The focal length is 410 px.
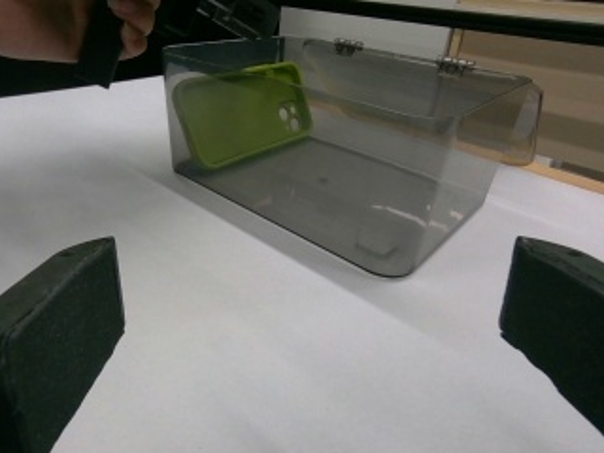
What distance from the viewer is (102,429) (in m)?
0.152

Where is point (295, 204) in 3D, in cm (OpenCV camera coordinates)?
(-0.5, -1.4, 26.8)

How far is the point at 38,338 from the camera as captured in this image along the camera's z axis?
0.059 metres

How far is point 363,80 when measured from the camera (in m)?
0.387

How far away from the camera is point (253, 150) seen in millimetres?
273

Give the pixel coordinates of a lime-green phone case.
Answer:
(246,116)

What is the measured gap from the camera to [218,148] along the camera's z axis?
0.296 meters

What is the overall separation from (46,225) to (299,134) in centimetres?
17.9

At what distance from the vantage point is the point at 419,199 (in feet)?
0.733

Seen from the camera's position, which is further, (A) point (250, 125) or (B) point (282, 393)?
(A) point (250, 125)

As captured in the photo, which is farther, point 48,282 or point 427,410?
point 427,410

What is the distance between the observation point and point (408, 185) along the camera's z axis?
0.220 metres

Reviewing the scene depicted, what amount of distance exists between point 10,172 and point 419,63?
0.354m

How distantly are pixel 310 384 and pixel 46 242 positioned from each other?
18.7 centimetres

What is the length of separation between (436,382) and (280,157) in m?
0.154

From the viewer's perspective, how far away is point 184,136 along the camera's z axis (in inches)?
12.55

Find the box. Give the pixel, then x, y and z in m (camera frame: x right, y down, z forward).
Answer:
(365,178), at (0.034, -0.027, 0.229)

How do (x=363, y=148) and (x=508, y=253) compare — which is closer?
(x=363, y=148)

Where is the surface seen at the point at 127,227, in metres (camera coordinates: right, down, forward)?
(-0.118, 0.001, 0.269)
